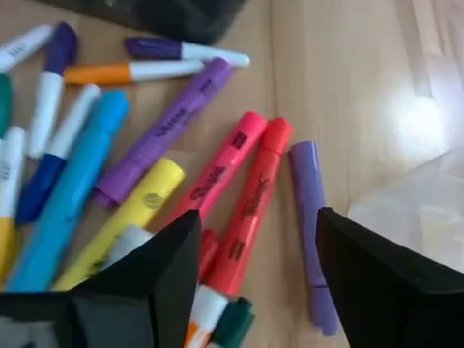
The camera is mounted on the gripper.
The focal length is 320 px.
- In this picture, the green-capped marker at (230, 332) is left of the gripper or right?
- left
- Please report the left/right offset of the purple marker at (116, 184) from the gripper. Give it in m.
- 0.074 m to the left
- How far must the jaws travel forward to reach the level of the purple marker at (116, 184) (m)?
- 0.061 m
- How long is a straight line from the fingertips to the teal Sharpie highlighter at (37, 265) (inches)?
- 4.5 in
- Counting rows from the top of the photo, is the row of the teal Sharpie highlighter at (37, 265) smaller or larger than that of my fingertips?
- larger
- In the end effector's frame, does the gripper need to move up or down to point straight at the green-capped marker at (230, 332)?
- down
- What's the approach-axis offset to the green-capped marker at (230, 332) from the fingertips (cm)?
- 3.2 cm
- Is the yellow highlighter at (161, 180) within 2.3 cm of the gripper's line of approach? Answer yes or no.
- no
